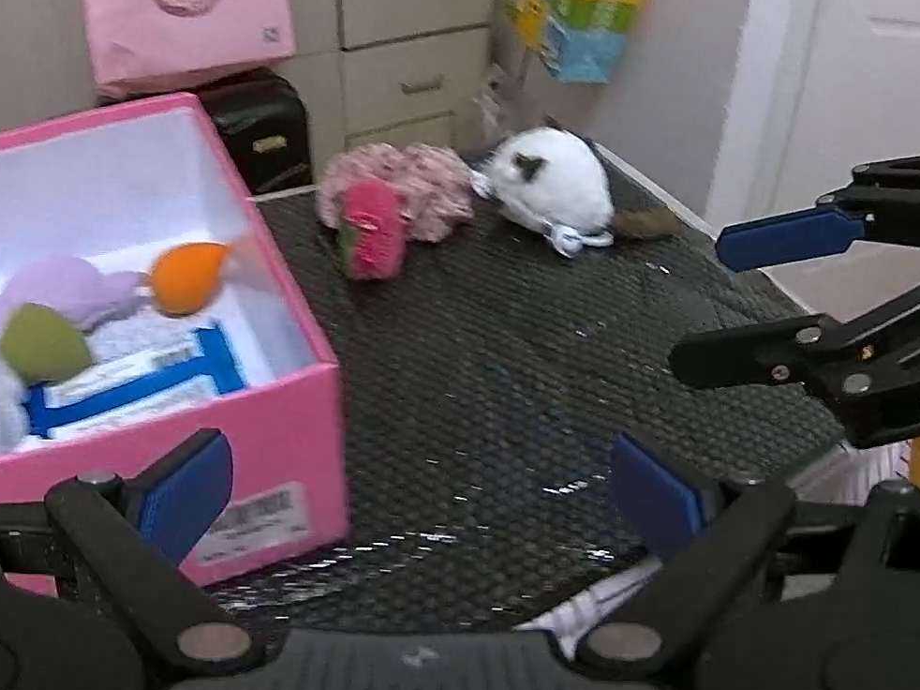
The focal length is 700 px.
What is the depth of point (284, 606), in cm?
27.1
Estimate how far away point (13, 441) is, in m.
0.299
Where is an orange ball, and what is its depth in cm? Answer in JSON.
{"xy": [184, 275], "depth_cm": 40.6}
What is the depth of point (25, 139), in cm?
39.9
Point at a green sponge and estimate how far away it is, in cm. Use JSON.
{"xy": [43, 346], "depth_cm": 33.1}
